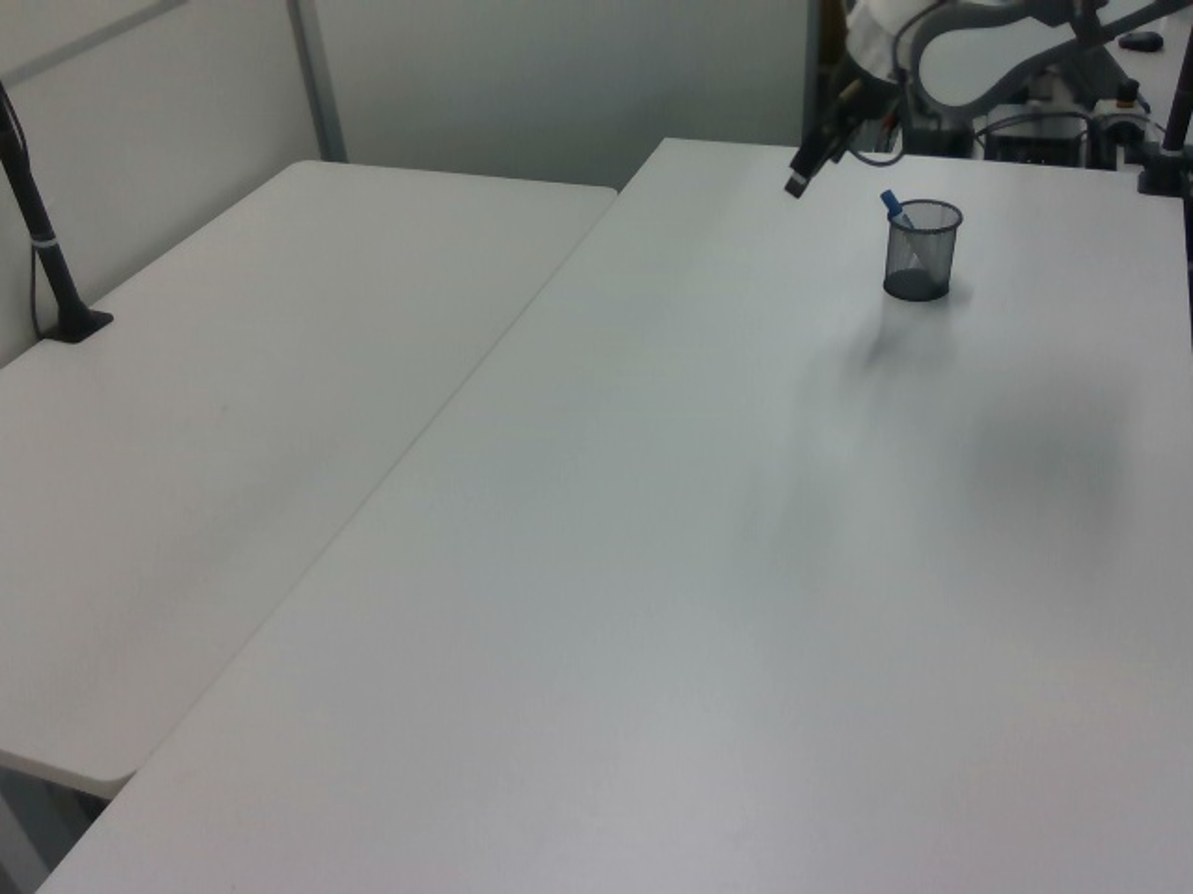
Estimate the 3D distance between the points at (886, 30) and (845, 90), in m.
0.082
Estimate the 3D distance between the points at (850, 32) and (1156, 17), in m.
0.313
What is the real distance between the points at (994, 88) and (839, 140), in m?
0.246
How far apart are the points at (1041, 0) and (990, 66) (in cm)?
6.4
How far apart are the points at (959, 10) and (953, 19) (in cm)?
0.9
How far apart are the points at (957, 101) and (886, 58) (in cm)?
13.7
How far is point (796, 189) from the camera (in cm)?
126.3
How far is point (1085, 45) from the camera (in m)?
0.946
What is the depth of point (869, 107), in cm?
118.1
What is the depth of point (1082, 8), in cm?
92.9
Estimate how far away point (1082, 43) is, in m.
0.946
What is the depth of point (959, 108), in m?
1.025
